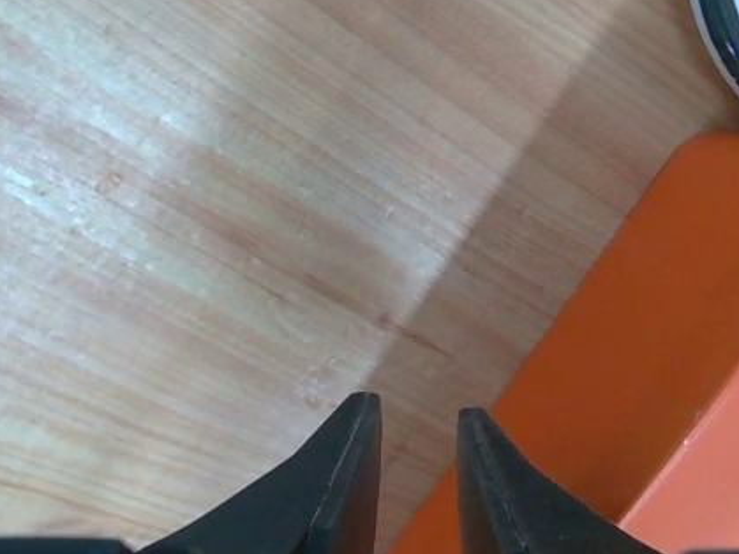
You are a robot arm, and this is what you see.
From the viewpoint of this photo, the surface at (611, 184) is 17.1 cm away.
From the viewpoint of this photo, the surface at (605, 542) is 7.7 cm away.
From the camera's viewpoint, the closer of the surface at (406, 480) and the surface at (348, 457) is the surface at (348, 457).
